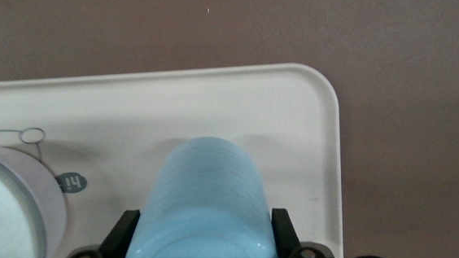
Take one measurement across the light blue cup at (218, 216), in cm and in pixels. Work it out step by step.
True size ≈ 5.2 cm
Edge pixels: (141, 216), (268, 216)
Size in pixels = 268 − 141 = 127 px
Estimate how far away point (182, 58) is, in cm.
23.2
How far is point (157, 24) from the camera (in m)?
0.230
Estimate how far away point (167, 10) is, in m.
0.230
